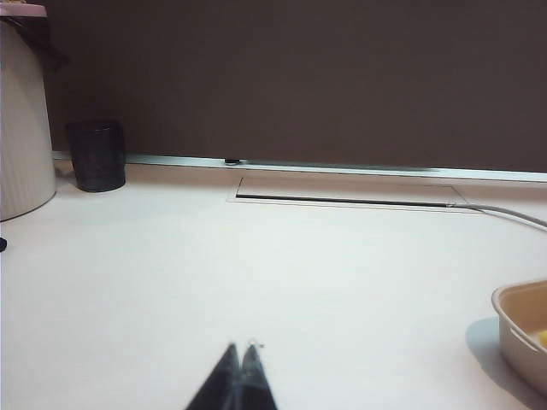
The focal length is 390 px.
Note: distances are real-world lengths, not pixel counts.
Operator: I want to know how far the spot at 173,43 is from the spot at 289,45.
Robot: roughly 18.7 cm
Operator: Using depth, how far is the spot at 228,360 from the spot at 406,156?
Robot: roughly 51.4 cm
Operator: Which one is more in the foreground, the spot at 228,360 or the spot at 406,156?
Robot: the spot at 228,360
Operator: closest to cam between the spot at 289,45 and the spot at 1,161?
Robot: the spot at 1,161
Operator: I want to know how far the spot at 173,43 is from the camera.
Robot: roughly 63.1 cm
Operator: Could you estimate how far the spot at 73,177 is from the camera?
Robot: roughly 66.6 cm
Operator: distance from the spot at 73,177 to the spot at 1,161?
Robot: roughly 17.4 cm
